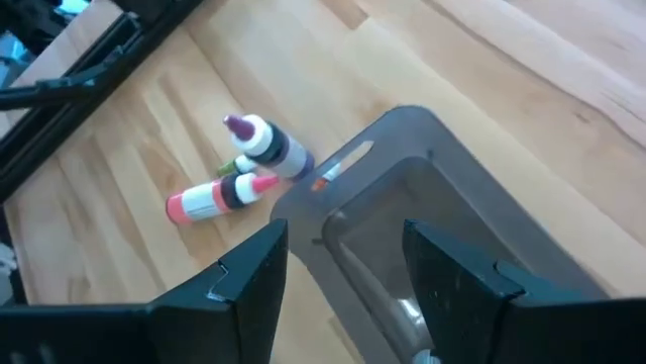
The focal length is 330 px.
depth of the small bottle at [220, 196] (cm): 31.7
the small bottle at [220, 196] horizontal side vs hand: left
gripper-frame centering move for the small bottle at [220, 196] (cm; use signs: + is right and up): [-10.9, -6.9]
